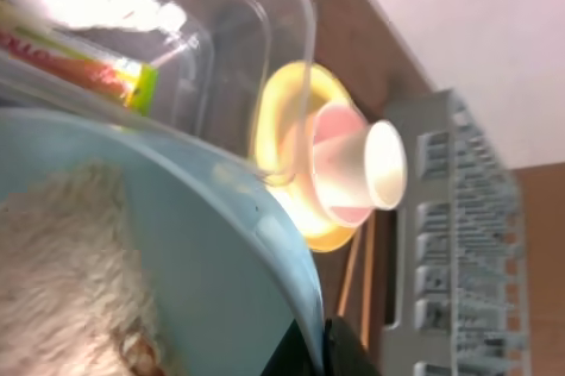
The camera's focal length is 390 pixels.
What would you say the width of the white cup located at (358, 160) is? 6.3 centimeters.
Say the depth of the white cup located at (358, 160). 31.4 centimeters.
